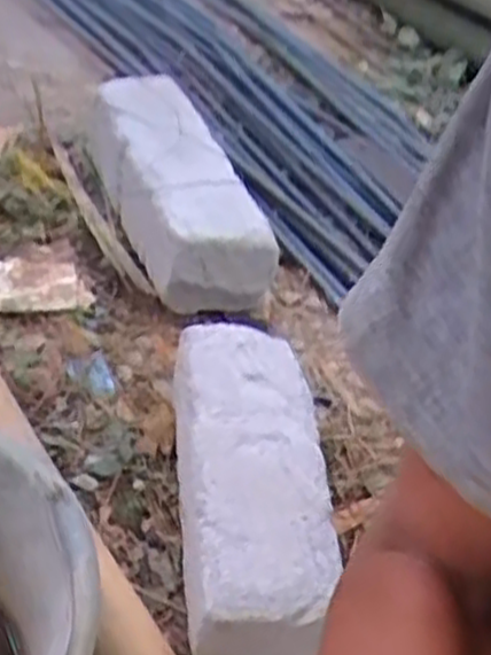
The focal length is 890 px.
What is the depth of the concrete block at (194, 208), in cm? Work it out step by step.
Edge pixels: (119, 78), (240, 311)
True span ≈ 27.0 cm
Span in the image = √((240 - 119)² + (311 - 78)²) = 263 px
Distance = focal length · true span / span in the image = 890 · 27.0 / 263 = 91.4 cm
